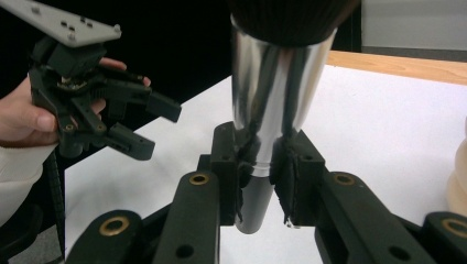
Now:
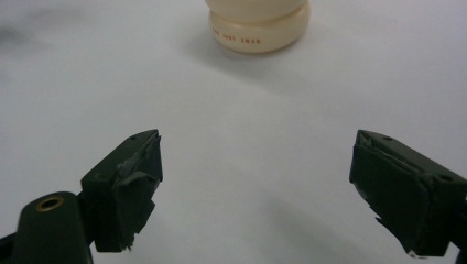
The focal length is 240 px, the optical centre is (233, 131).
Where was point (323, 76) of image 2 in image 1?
out of view
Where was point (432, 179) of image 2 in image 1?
on the gripper
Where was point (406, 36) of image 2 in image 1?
out of view
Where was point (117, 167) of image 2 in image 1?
on the gripper
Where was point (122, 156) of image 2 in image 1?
on the gripper
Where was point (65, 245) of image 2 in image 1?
on the gripper
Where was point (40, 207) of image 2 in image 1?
on the gripper
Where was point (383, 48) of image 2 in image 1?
out of view
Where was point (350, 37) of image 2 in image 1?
out of view
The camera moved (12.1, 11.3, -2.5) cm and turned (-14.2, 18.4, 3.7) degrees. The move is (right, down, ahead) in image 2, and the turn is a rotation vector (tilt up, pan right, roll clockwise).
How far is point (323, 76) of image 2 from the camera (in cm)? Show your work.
In image 1: out of view, so can't triangulate
Depth by eye ≈ 20.6 cm
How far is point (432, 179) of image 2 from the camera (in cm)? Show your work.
In image 1: it moves with the camera, so can't triangulate
Depth by eye ≈ 6.2 cm
